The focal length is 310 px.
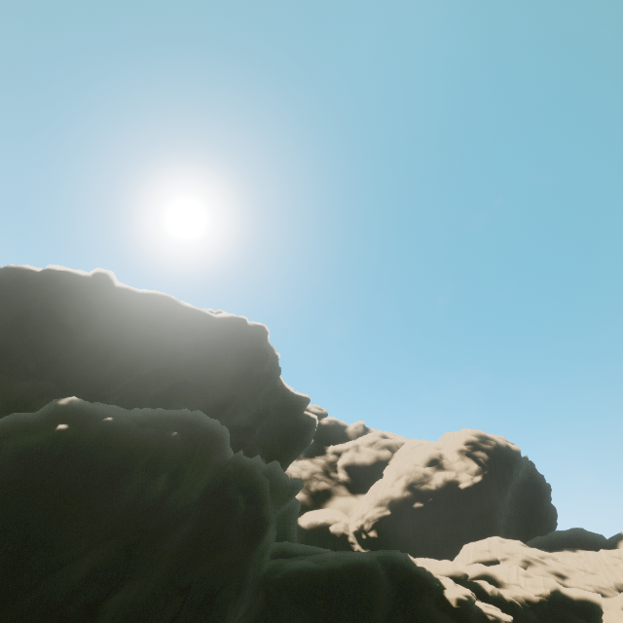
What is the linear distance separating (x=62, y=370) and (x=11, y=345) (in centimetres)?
471

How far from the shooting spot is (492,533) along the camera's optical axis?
200 feet

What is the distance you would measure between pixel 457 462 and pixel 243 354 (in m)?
60.2

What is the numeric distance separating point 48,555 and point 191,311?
94.5 ft

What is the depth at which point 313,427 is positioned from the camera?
5400 centimetres

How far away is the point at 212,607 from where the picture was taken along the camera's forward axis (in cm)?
1203

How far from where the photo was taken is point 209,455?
1619 cm

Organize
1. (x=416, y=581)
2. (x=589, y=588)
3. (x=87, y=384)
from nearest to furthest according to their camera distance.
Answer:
1. (x=416, y=581)
2. (x=87, y=384)
3. (x=589, y=588)

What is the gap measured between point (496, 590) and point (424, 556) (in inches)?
2002

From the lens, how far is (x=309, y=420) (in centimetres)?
5319

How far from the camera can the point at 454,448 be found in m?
75.4

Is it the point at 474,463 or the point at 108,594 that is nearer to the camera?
the point at 108,594

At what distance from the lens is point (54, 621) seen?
1072cm

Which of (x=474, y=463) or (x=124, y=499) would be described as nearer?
(x=124, y=499)

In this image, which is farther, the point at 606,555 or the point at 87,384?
the point at 606,555

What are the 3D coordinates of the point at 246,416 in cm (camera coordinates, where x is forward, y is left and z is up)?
(4031, 838, -1354)

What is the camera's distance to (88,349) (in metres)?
31.5

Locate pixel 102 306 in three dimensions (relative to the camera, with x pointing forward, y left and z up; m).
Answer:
(34.75, 23.29, 0.60)

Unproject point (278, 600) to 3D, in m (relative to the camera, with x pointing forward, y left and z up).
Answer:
(16.00, 1.67, -14.82)

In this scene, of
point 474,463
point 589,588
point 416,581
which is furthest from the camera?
point 474,463

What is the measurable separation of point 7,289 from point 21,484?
30.1 meters

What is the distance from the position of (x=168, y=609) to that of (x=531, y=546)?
72145mm

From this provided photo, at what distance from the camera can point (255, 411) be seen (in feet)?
137
